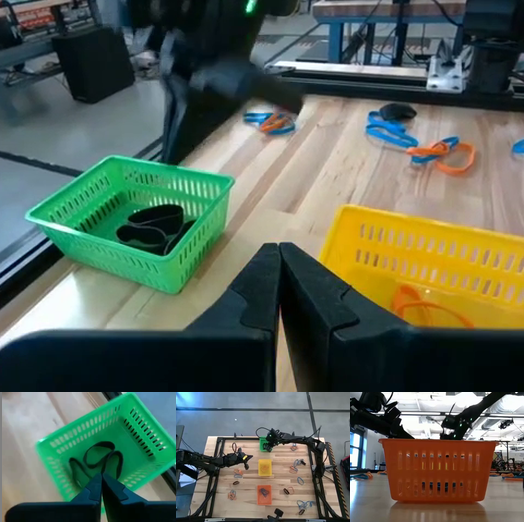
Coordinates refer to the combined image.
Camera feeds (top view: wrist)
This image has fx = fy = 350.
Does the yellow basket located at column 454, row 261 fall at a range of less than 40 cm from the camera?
Yes

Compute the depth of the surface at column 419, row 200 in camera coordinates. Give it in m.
0.368 m

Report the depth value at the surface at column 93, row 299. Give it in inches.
11.2 in

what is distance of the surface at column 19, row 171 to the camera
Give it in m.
2.254 m

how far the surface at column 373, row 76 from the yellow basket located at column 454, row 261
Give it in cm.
47.2 cm

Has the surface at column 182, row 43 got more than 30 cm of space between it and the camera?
No

